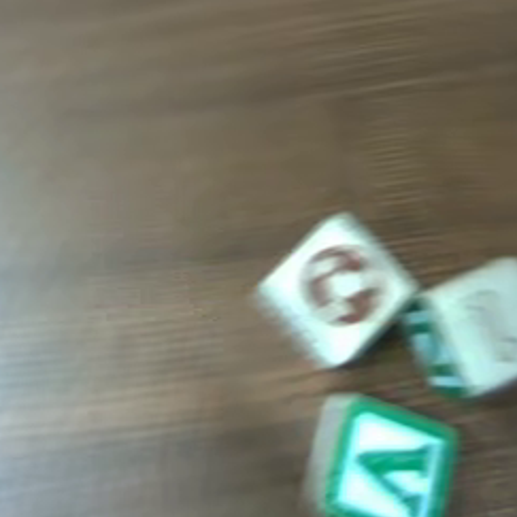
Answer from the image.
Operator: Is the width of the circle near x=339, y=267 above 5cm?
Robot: No.
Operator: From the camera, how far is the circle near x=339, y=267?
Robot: Roughly 19.1cm.
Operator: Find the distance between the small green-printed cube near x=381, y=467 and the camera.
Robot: Roughly 17.6cm.
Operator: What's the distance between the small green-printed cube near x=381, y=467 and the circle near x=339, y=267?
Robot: Roughly 5.2cm.
